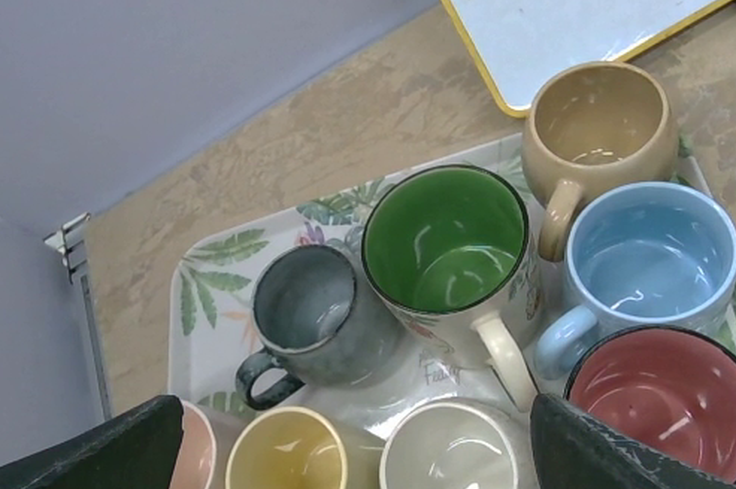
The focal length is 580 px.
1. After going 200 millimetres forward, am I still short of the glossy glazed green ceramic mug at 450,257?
Yes
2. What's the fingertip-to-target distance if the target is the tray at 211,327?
405 millimetres
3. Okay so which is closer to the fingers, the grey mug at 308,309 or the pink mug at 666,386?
The pink mug
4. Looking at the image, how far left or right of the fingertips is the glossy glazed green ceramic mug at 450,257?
57 millimetres right
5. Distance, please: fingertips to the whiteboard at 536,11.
422 millimetres
